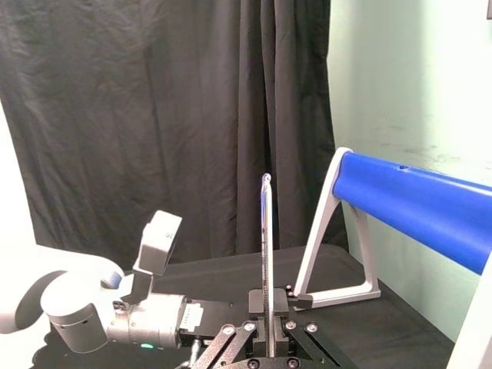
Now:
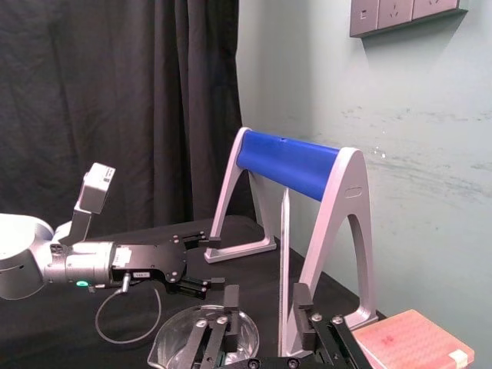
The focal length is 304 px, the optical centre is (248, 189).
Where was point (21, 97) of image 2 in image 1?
[121, 119]
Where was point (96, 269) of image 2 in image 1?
[161, 333]
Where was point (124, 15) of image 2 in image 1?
[211, 31]
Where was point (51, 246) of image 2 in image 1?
[114, 303]
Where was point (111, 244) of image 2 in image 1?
[181, 298]
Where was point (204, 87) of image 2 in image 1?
[292, 98]
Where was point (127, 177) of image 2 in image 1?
[211, 194]
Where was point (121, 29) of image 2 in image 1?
[207, 46]
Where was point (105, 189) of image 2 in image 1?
[168, 246]
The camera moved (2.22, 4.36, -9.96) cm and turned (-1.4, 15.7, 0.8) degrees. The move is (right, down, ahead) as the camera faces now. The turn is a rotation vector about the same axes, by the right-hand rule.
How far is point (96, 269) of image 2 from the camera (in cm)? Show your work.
In image 1: (161, 333)
Lens distortion: small
Without the rotation = (161, 333) rotated by (1.4, -15.7, -0.8) degrees = (65, 344)
Parallax in y = 344 - 269 = 75 px
Pixels from centre = 344 - 189 = 155 px
Depth = (focal length * move down - pixels from centre * move ahead) / parallax = (304 * 4.36 - 155 * (-9.96)) / 75 = (1325.44 - (-1543.8)) / 75 = 2869.24 / 75 = 38.3 cm
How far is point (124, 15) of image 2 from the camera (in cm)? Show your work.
In image 1: (211, 31)
Lens distortion: small
Without the rotation = (211, 31) rotated by (1.4, -15.7, -0.8) degrees = (117, 10)
Parallax in x = 117 - 124 = -7 px, too small to triangulate
Depth: about 108.7 cm
